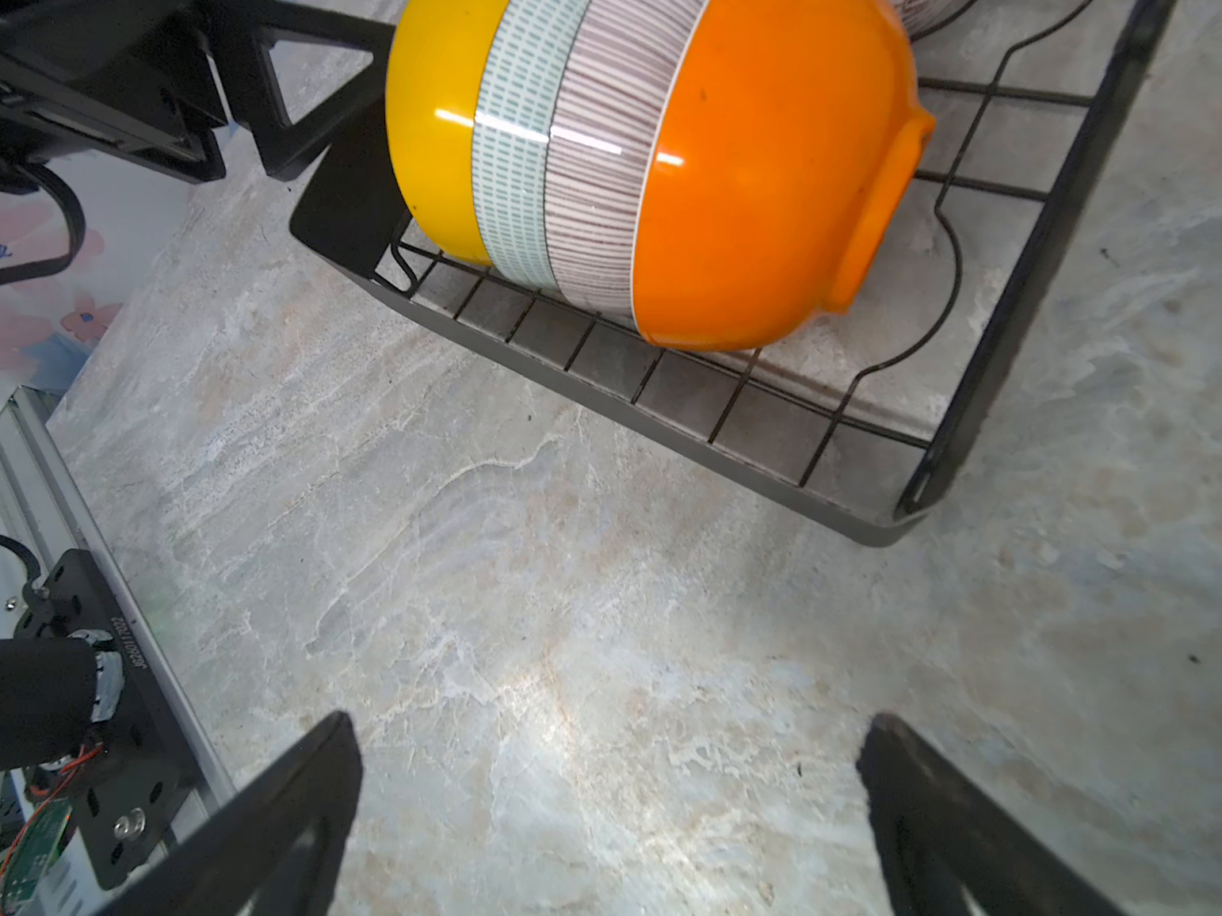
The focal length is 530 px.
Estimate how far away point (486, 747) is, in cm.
22.9
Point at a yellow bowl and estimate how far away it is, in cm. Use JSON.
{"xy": [456, 6], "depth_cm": 16.4}
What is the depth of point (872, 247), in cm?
14.7
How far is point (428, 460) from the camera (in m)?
0.28
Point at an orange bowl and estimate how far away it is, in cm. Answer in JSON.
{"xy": [795, 128], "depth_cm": 13.7}
